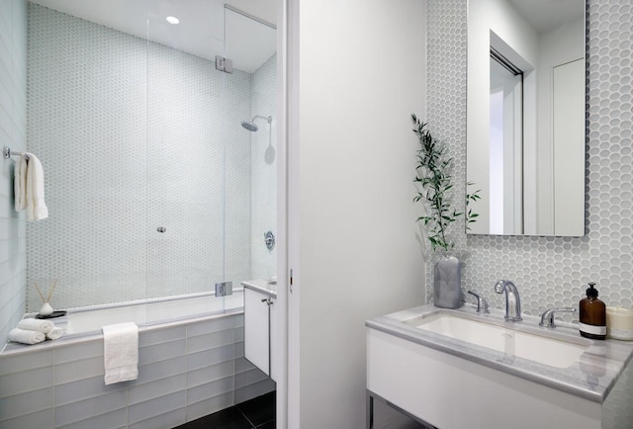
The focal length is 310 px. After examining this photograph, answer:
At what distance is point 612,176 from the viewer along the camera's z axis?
3.69 feet

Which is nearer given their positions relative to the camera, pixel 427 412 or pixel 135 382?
pixel 427 412

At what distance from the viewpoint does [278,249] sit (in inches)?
52.0

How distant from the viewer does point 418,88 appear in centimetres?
170

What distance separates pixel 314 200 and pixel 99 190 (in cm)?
214

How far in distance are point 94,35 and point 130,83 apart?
41cm

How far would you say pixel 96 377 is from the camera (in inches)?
67.7

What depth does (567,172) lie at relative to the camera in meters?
1.22

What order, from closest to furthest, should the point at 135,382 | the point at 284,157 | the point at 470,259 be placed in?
the point at 284,157 → the point at 470,259 → the point at 135,382

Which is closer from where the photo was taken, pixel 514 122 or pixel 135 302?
pixel 514 122

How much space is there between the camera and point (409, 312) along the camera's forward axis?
139 centimetres

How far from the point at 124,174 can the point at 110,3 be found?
1.24 m

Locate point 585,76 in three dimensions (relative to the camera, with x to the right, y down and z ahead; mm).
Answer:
(1011, -519, 1183)

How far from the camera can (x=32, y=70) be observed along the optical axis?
227 cm

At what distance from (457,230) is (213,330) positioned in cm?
163

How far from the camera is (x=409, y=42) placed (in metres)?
1.66

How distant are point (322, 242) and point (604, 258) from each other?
40.8 inches

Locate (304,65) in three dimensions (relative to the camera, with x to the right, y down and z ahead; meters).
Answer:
(-0.05, -0.59, 1.25)

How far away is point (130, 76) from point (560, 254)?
315cm

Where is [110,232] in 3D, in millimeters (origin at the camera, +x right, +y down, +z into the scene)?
(-1677, 149, 2555)

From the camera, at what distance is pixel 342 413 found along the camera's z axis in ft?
4.43

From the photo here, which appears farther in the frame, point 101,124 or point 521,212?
point 101,124

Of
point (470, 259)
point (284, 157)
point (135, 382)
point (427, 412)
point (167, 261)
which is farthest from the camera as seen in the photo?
point (167, 261)
